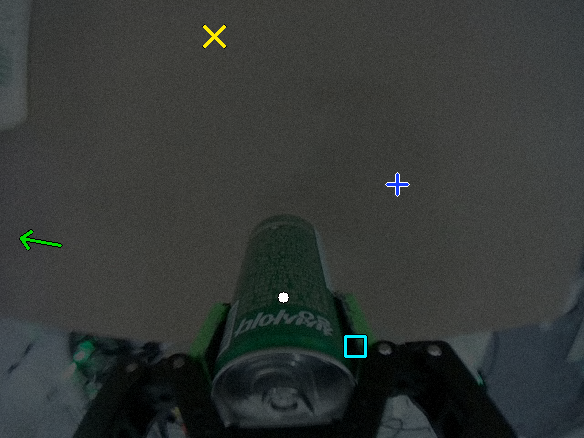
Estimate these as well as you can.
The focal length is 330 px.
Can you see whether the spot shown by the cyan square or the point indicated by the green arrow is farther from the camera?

the point indicated by the green arrow

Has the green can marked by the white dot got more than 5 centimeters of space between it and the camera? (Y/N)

Y

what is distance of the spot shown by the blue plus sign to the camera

34.9 centimeters

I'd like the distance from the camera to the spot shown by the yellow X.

29.8 centimeters

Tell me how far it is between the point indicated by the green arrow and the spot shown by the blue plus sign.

52.7 centimeters

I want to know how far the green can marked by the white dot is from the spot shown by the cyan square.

3.1 centimeters

